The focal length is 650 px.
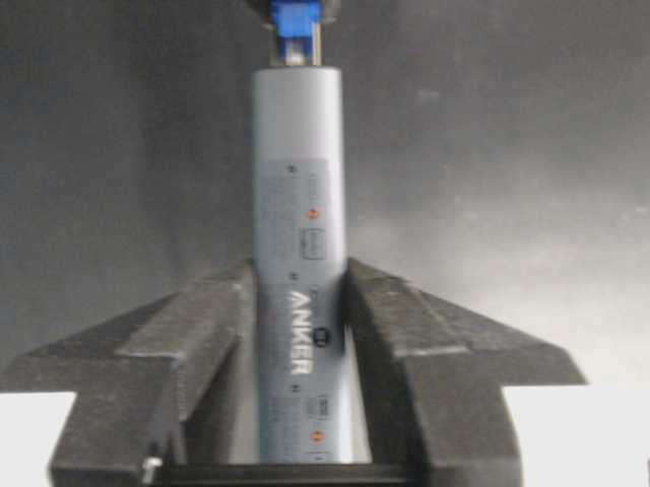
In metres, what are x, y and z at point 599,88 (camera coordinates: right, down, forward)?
(0.100, -0.053, 0.223)

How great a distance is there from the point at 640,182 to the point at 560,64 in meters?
0.052

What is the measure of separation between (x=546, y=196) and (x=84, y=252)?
168 mm

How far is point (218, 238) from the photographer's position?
23.1 centimetres

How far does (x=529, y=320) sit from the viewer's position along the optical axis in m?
0.235

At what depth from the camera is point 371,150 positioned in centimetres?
23.0

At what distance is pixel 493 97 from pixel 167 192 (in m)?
0.119

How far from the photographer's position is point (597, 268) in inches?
9.23

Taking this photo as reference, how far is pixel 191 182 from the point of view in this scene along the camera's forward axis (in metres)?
0.228

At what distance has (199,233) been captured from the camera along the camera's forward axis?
23.1 cm

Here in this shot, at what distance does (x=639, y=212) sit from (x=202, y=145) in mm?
158

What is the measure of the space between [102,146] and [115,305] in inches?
2.27

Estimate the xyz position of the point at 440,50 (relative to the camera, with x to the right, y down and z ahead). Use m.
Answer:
(0.044, -0.065, 0.222)

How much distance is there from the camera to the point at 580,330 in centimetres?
23.6

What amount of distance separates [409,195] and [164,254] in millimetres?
91

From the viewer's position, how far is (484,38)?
0.724ft

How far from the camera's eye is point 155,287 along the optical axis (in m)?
0.235

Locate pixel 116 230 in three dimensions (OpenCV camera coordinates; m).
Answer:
(-0.071, -0.003, 0.232)
